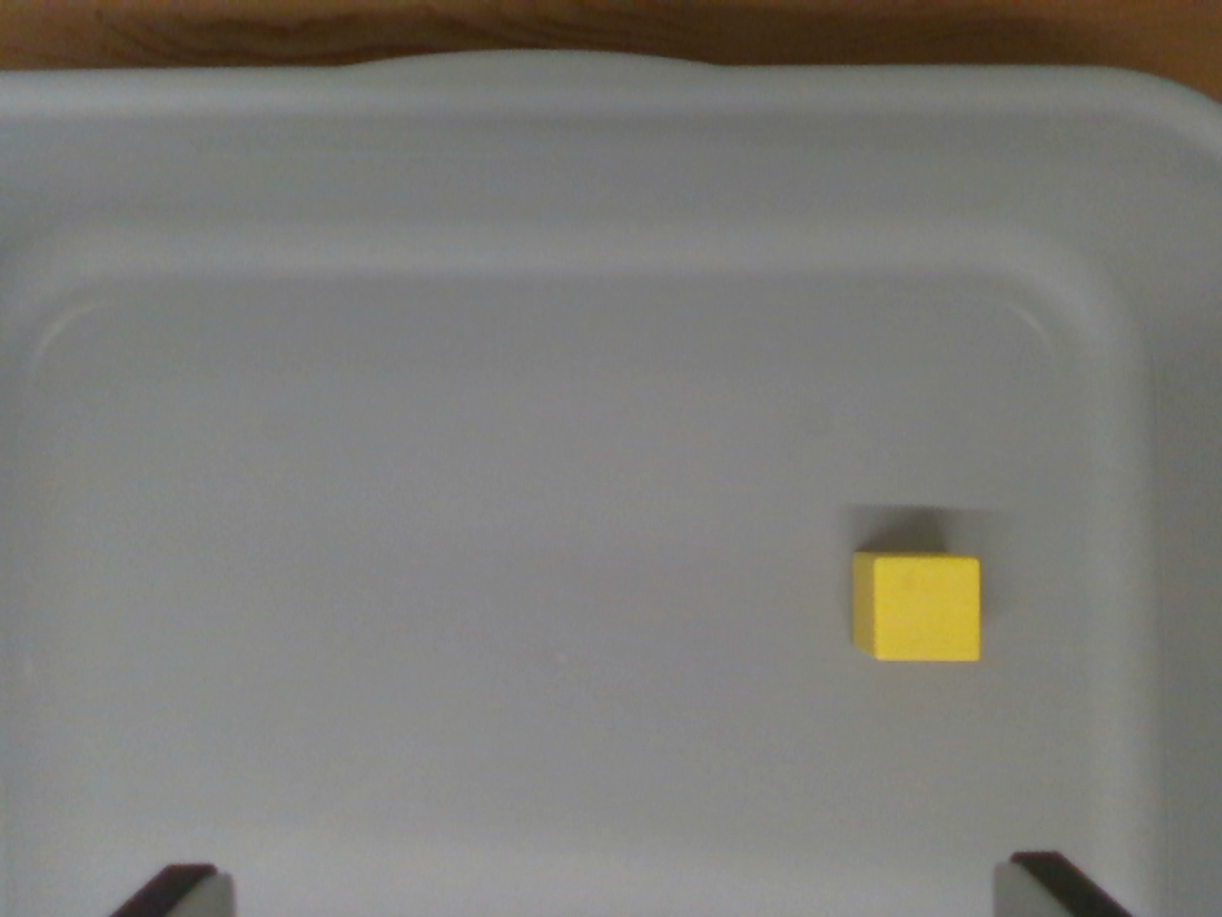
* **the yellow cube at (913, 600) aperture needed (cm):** 5.2
